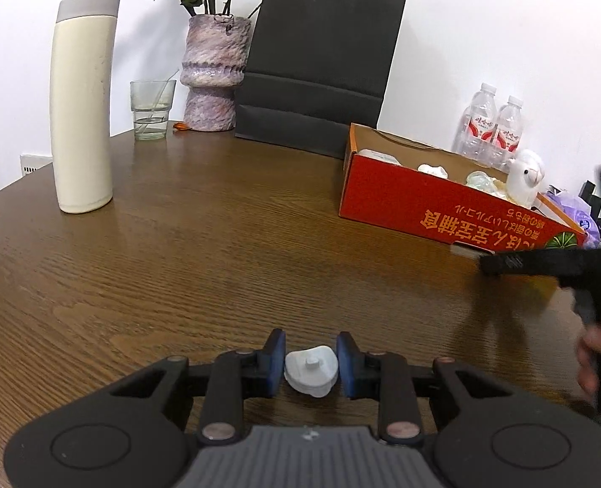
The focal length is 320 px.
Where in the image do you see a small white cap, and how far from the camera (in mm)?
(312, 368), 128 mm

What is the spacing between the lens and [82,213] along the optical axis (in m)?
0.250

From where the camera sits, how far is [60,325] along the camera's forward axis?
0.466 ft

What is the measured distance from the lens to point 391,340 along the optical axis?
0.602 ft

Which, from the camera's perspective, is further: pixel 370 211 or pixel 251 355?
pixel 370 211

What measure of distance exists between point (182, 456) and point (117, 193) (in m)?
0.318

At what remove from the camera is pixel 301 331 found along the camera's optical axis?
18.0cm

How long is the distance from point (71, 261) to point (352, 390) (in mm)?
216

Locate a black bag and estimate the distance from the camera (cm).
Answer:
(320, 67), 47.1 cm

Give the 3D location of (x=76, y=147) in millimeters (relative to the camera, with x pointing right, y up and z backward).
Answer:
(-198, 88, -217)

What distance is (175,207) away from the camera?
284 mm

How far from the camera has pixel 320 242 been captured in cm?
27.2

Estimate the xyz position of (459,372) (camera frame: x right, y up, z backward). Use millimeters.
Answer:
(49, -39, -82)

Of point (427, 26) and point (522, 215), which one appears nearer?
point (522, 215)

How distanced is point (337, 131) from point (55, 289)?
47.2 centimetres

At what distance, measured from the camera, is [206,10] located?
1.434ft

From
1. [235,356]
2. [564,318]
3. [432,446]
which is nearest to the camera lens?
[432,446]

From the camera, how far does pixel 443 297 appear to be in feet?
0.758

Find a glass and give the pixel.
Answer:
(151, 108)

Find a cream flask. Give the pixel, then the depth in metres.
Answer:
(85, 102), 0.202 metres

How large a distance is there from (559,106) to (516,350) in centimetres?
63.8

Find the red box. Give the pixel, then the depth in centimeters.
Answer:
(448,215), 29.7 centimeters

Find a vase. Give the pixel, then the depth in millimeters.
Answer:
[213,72], 496 millimeters
